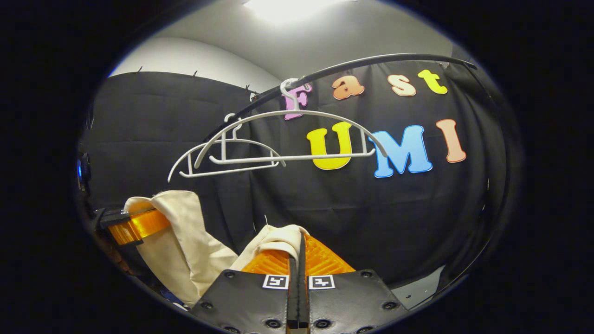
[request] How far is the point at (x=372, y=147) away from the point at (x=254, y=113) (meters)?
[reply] 1.020 m.
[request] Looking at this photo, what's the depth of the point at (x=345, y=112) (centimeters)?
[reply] 85.1 cm.
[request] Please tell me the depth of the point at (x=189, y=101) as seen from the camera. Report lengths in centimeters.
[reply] 72.0 cm.
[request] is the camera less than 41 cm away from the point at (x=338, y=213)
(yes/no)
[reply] No.
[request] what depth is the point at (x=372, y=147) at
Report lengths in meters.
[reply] 0.740 m.
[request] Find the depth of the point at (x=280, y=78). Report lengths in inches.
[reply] 98.4 in.
